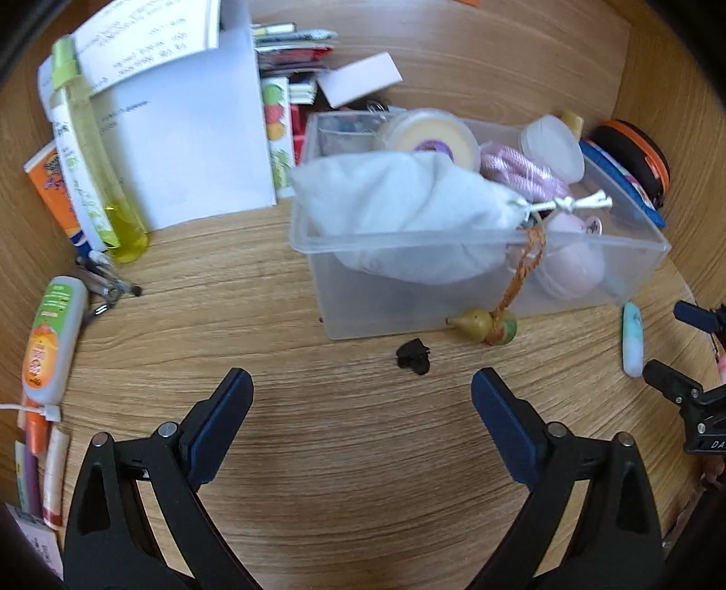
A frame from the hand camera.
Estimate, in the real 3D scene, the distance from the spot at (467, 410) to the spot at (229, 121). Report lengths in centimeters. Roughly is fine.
24
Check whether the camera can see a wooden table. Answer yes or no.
yes
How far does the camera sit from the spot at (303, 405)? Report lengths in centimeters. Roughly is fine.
13
